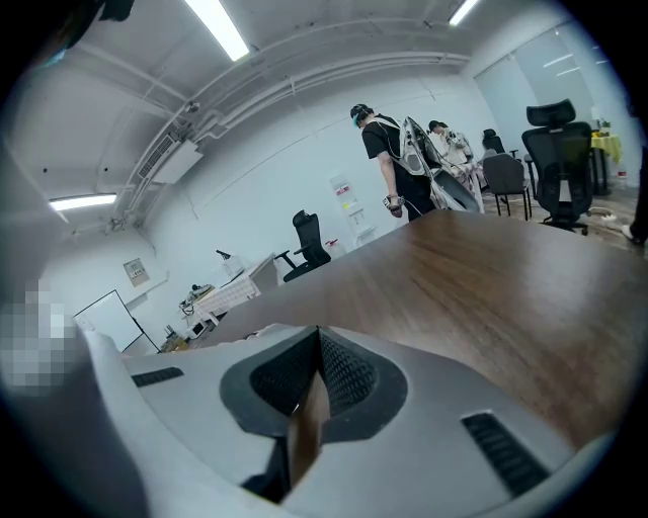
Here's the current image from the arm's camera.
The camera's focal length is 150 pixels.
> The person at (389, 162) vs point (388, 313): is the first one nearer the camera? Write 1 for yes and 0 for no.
0
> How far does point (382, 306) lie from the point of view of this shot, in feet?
approximately 1.0 feet
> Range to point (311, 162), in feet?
approximately 6.9 feet
